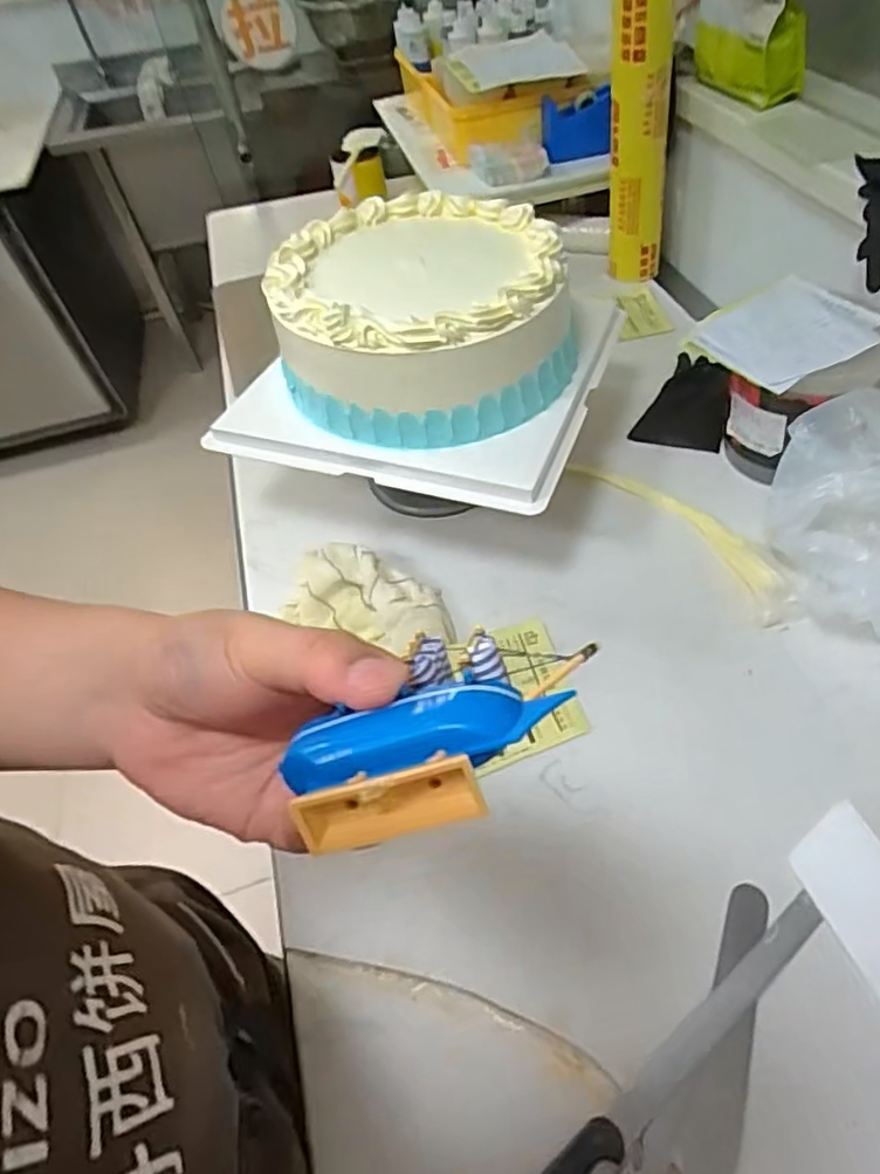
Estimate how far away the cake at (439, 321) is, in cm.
74.8
